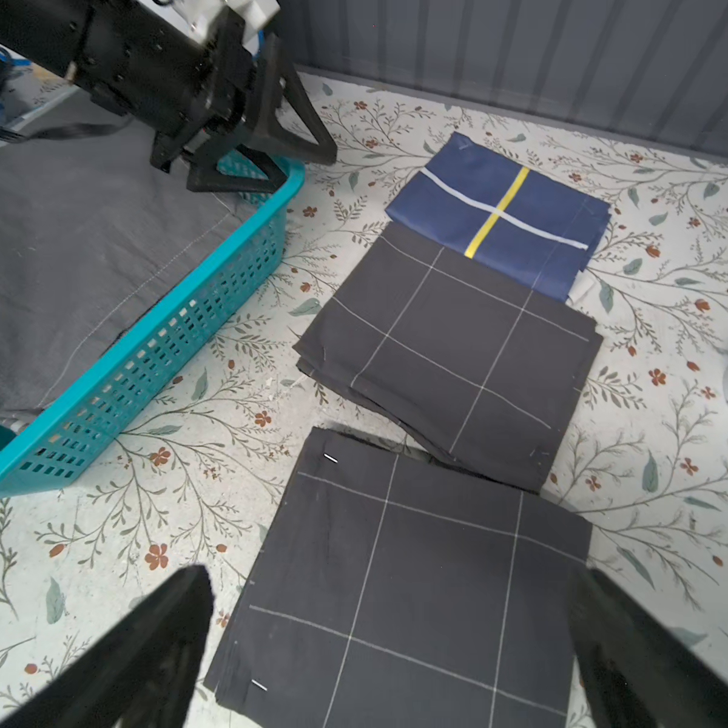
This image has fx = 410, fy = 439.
Exceeds 14 centimetres in width: the dark checked pillowcase near 434,342?
=> yes
Please determine how far apart the grey cloth near 5,271 and the dark checked pillowcase near 434,342 are.
=> 35.5 centimetres
Camera distance of the navy cloth near 539,261?
=> 41.2 centimetres
